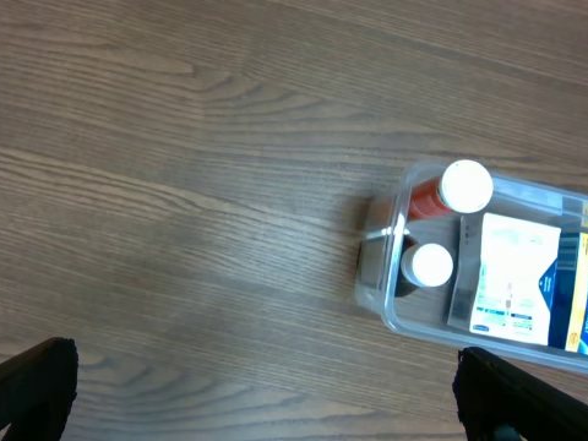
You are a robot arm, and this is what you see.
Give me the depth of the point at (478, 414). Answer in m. 0.089 meters.
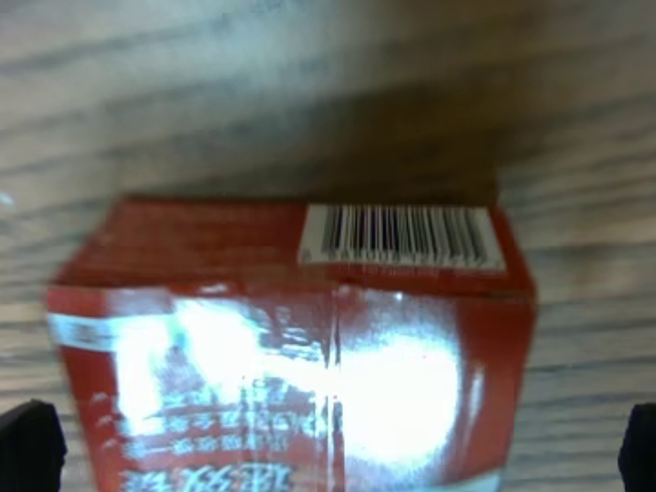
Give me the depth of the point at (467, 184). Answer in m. 0.105 meters.
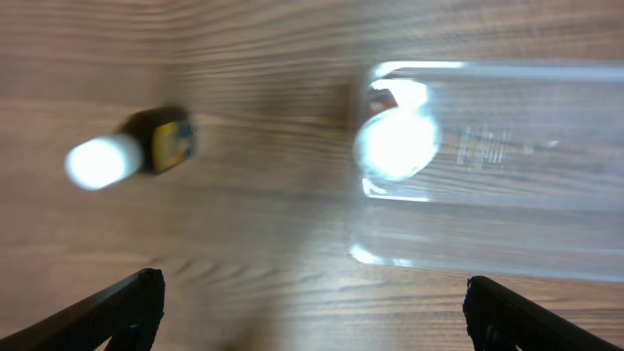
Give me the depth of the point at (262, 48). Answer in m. 0.272 meters.
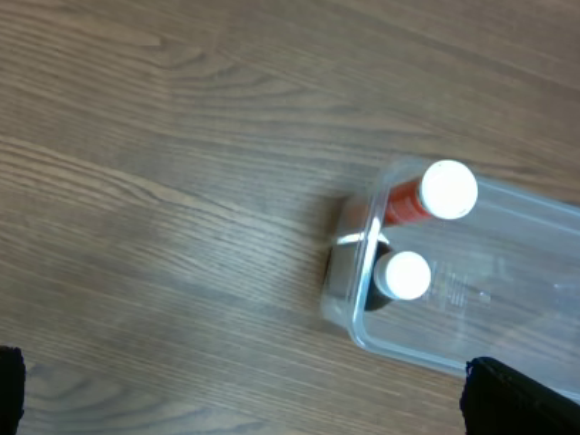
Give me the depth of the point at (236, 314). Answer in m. 0.376 meters.
